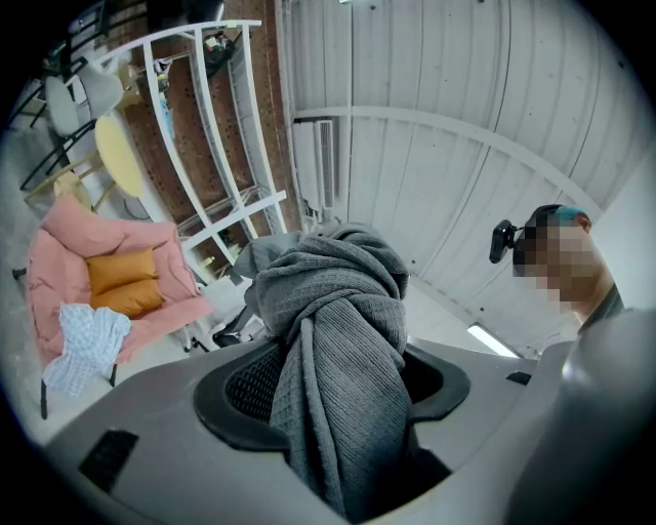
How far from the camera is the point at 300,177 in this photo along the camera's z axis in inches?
98.96

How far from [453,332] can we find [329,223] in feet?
10.495

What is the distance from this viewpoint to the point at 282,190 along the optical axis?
261.9 centimetres

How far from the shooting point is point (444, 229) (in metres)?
1.587

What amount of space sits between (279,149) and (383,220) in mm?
2034

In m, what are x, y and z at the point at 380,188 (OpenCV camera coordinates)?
(0.665, -0.999, 1.926)

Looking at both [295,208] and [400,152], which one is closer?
[400,152]

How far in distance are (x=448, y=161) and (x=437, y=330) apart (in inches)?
111.89

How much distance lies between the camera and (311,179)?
2.360 meters

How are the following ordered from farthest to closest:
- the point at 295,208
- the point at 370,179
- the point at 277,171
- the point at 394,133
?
the point at 295,208 → the point at 277,171 → the point at 370,179 → the point at 394,133

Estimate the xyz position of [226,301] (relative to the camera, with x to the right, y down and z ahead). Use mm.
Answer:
(-1454, 551, 1874)

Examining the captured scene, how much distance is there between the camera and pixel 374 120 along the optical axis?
1397 mm

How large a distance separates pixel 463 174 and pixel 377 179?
1050 millimetres

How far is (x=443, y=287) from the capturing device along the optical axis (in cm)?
198.9

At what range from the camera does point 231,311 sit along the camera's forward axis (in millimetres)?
1819

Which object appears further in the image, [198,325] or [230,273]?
[230,273]

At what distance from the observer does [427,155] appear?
4.162ft
